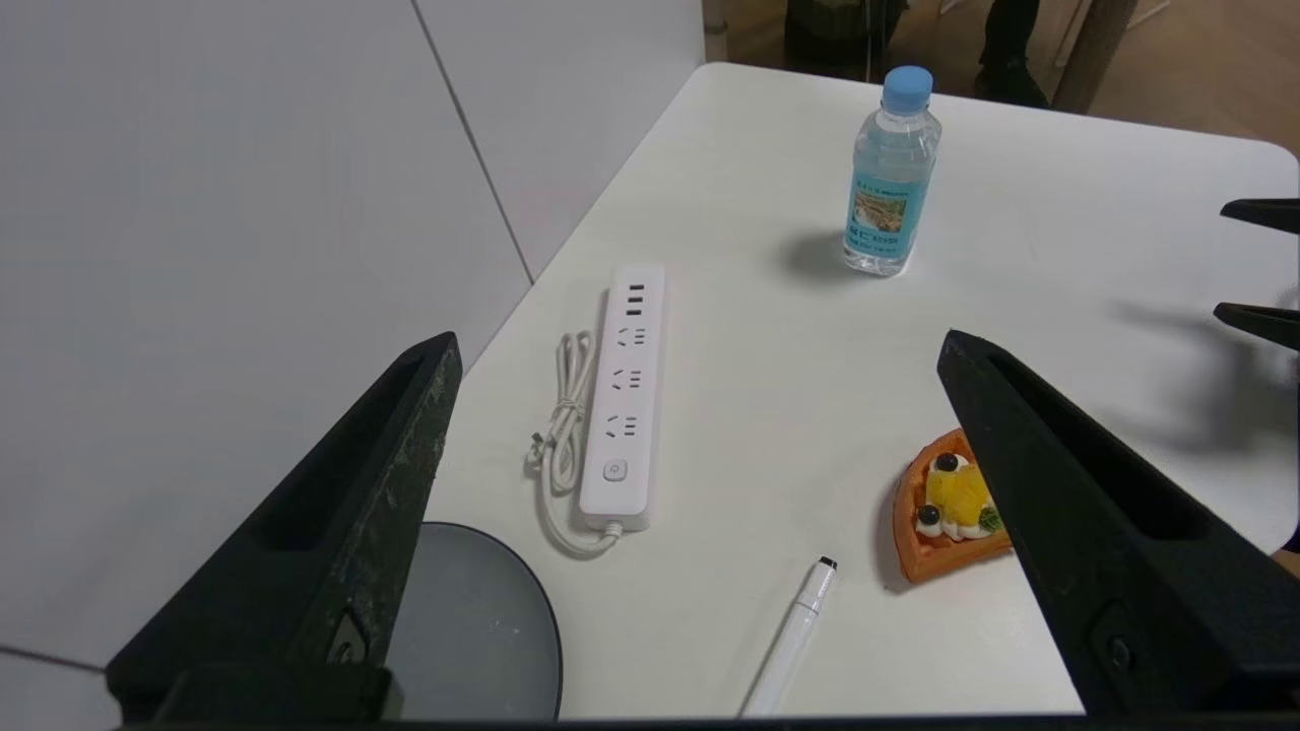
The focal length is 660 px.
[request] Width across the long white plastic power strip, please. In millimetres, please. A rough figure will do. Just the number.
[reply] 50
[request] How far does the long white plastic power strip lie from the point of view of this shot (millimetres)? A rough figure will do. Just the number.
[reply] 484
